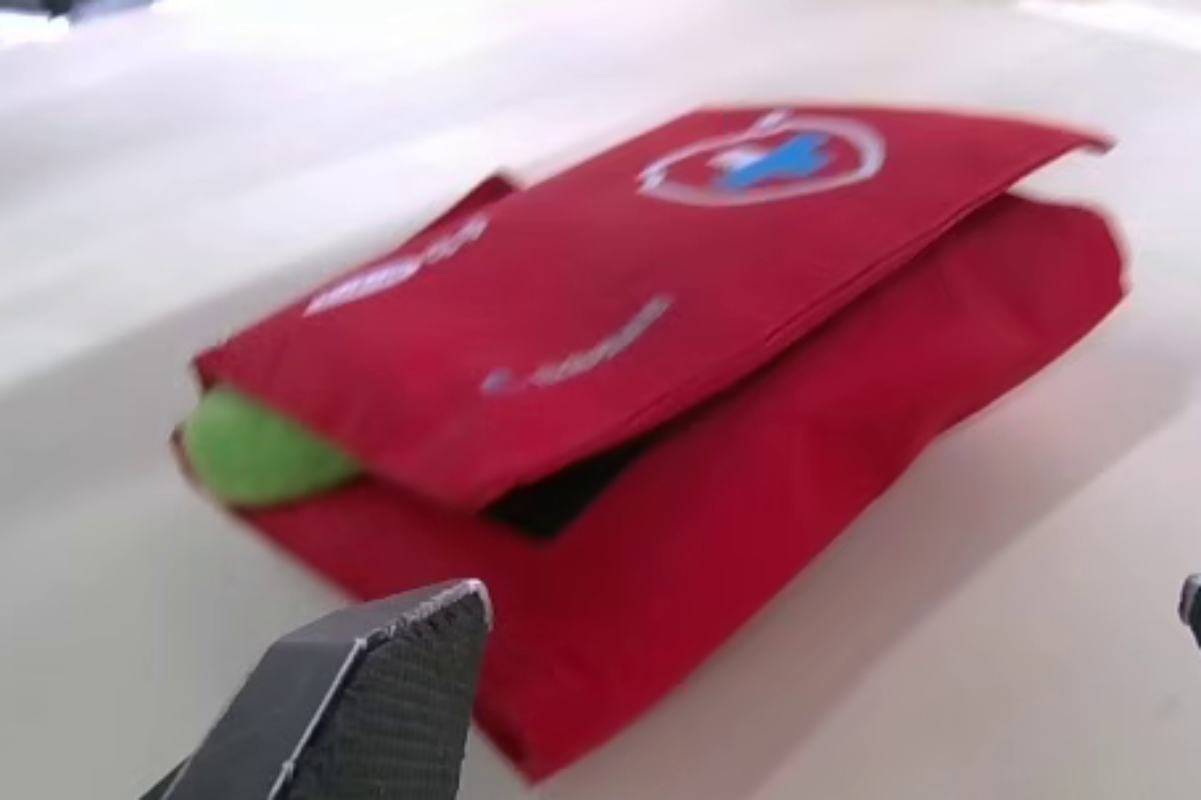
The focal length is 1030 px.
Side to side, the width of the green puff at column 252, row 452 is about 23 mm.
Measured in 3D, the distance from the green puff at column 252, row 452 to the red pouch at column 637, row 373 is 90 mm.
